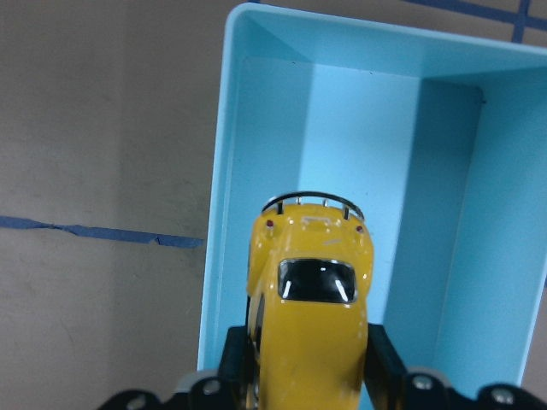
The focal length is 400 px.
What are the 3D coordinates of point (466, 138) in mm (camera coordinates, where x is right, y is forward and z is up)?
(171, 360, 58)

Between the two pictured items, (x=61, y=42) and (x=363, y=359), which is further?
(x=61, y=42)

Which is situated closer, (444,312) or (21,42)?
(21,42)

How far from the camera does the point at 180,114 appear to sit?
33.5cm

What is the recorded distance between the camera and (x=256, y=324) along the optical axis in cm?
14.1

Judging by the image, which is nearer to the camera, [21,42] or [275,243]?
[275,243]

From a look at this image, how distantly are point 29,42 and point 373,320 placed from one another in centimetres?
38.6

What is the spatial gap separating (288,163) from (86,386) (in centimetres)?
28.3

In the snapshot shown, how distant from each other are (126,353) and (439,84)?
0.377 meters

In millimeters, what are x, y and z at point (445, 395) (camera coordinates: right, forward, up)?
(45, 106, -52)

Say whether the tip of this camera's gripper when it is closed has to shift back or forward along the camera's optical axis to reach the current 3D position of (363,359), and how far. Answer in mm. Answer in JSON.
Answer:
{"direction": "back", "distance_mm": 23}

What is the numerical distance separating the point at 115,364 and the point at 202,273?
12.1 centimetres

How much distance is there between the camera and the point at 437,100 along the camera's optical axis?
35.1 cm

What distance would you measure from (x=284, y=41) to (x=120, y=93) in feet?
0.475

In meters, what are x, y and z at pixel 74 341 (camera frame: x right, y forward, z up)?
(-0.188, 0.363, -0.128)

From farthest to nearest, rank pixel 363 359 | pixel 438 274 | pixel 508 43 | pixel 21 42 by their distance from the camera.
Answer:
pixel 438 274 > pixel 21 42 > pixel 508 43 > pixel 363 359

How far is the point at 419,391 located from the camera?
0.351ft

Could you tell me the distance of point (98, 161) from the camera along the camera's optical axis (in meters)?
0.337

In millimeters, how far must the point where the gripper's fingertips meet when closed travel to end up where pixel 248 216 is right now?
200

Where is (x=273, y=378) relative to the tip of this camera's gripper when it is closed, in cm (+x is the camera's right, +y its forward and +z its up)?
(-1.3, -2.9, 0.2)

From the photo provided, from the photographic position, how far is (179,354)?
37.4 centimetres

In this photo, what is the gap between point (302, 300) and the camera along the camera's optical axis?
133 millimetres

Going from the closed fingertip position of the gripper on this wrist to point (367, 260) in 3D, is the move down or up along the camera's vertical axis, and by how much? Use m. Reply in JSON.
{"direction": "up", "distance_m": 0.038}

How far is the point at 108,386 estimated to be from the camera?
0.374 meters

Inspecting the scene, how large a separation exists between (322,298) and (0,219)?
327mm

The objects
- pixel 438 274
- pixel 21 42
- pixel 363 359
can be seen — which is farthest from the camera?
pixel 438 274

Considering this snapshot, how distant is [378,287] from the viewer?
37.7 cm
